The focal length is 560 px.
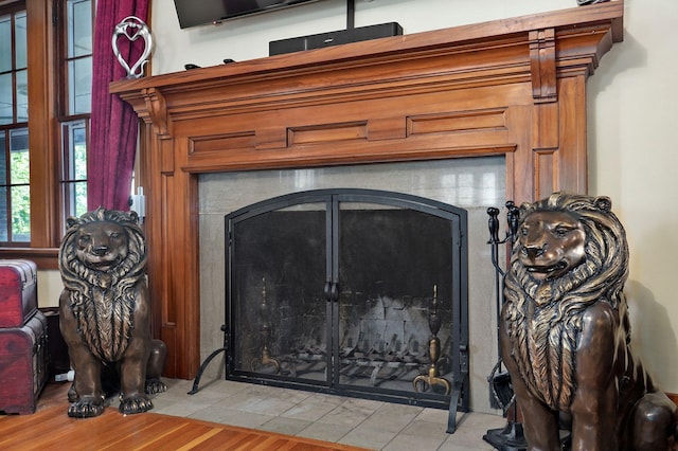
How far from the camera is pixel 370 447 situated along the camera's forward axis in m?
2.15

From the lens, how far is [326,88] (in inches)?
105

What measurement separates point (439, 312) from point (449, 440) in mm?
596

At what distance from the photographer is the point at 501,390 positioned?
2189 mm

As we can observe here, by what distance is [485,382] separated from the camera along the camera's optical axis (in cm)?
252

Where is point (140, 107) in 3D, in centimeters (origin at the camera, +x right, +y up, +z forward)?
(-108, 64, 307)

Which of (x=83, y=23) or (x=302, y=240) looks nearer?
(x=302, y=240)

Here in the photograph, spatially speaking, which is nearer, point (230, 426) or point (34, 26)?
point (230, 426)

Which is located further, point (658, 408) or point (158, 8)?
point (158, 8)

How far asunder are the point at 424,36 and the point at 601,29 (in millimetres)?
666

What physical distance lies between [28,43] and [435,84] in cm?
289

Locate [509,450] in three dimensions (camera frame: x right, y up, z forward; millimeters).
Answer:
(627, -830, 2080)

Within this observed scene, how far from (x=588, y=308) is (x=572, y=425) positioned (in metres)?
0.38

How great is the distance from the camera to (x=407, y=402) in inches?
103

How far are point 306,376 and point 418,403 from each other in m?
0.61

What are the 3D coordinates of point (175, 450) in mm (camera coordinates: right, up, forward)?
(-618, -851, 2131)

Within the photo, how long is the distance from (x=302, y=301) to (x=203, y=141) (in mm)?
1009

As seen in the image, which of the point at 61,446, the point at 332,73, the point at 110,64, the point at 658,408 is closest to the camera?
the point at 658,408

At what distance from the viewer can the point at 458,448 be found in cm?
213

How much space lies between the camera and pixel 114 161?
3174 mm

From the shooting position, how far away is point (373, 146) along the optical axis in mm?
2604

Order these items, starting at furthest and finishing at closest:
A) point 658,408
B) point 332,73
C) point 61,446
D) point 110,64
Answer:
point 110,64
point 332,73
point 61,446
point 658,408

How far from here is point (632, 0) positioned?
230 centimetres
